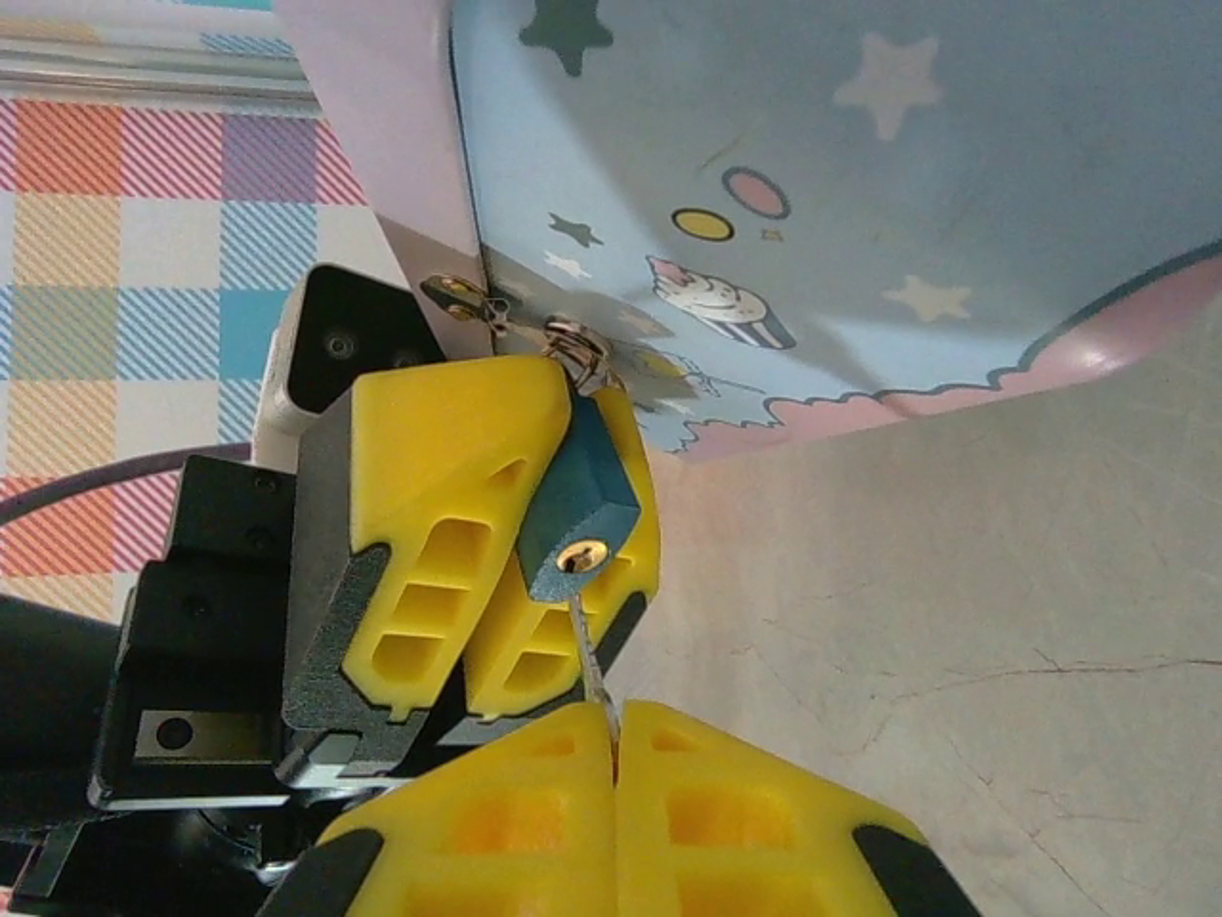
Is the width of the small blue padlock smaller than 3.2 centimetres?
yes
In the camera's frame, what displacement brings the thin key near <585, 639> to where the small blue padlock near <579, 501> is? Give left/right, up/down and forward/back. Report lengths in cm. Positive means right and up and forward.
(0.0, 2.4, -1.6)
